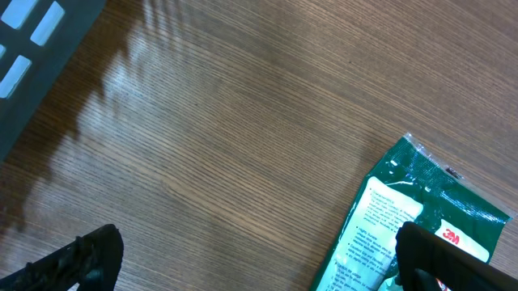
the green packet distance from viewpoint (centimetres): 23
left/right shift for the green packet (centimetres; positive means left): -13
